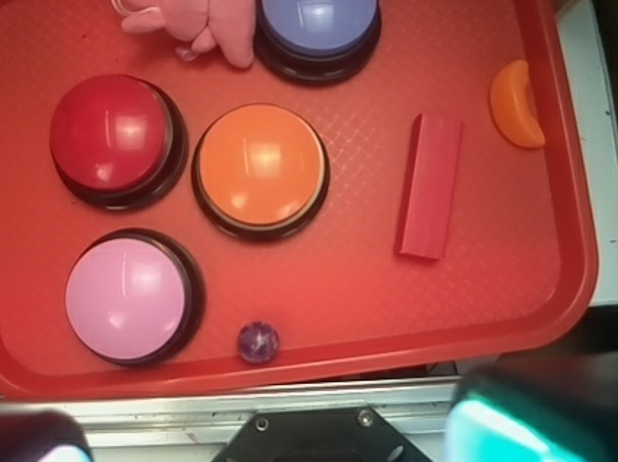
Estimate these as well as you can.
The orange button @ (261,168) width? A rough figure will do. Reply in plain English. The orange button @ (261,168): about 8 centimeters.
How wide do my fingers need to spread to hold the small red rectangular block @ (433,187)? A rough figure will do. Reply in plain English. Roughly 3 centimeters.
longest dimension the small red rectangular block @ (433,187)
A rough figure will do. Reply in plain English. About 9 centimeters, I think.
What's the z-distance of the red tray @ (9,77) from the camera? A rough figure will do. Reply in plain English. Close to 32 centimeters.
Can you tell how far the red button @ (115,132) is from the camera? A rough figure will do. Reply in plain English. 28 centimeters, roughly.
